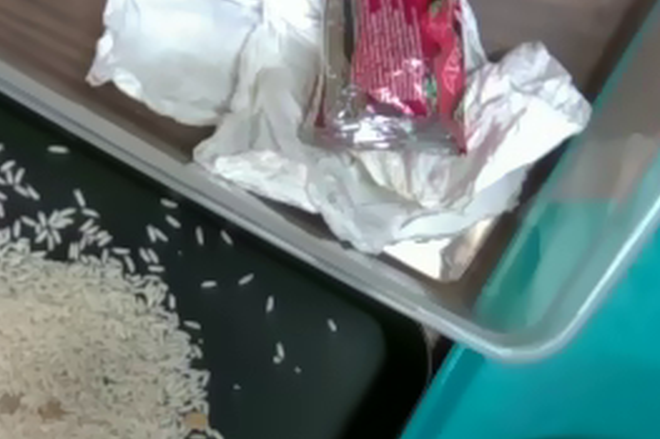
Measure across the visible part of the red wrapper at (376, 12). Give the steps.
True span ≈ 4.3 cm
Opposite edges: (327, 12), (460, 12)
Apparent span = 460 - 327 = 133 px
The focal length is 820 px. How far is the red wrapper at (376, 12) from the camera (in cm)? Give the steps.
Distance = focal length · true span / apparent span = 820 · 4.3 / 133 = 26.5 cm
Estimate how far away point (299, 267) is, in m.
0.319
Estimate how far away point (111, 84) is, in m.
0.305
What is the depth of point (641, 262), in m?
0.312
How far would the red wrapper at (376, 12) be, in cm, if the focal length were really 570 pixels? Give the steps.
Distance = focal length · true span / apparent span = 570 · 4.3 / 133 = 18.4 cm
